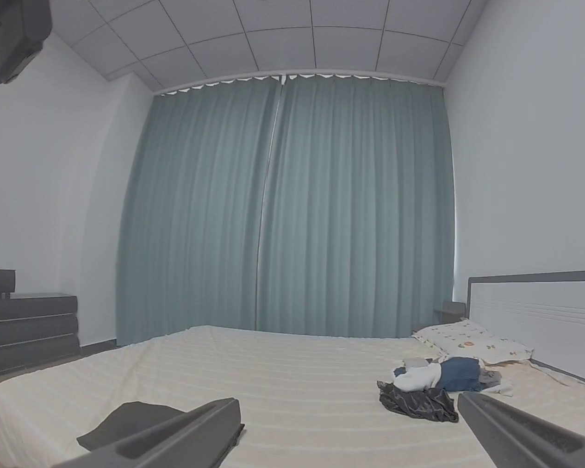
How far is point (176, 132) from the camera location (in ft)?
8.315

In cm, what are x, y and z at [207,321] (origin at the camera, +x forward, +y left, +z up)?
(205.1, 78.6, -74.7)

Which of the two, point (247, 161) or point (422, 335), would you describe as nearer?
point (422, 335)

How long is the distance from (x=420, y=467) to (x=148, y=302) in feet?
8.405

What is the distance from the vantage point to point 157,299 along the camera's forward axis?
219.3cm

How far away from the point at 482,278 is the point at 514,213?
50.1 centimetres

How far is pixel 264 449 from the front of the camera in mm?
387

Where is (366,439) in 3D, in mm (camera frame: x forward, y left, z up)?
(404, -151, -464)

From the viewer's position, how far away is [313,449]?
0.383 meters

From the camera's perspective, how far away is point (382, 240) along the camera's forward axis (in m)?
1.902

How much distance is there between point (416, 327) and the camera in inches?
68.01

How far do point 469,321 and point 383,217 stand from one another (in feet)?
3.504

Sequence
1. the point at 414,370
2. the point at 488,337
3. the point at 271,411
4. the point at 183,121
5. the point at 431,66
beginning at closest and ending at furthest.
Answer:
the point at 271,411 < the point at 414,370 < the point at 488,337 < the point at 431,66 < the point at 183,121

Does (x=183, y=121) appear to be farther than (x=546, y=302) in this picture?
Yes

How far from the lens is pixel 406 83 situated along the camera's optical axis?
2.178 metres

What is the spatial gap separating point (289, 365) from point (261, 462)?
2.051ft

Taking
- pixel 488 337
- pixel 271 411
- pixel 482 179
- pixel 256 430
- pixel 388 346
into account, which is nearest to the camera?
pixel 256 430

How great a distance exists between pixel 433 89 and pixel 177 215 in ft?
9.451

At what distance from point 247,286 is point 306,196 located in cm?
90.8

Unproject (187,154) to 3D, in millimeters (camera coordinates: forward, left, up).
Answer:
(2435, 1088, 828)

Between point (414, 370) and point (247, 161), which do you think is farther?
point (247, 161)

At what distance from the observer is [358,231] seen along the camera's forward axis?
1954mm

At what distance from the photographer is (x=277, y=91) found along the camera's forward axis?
7.858 ft
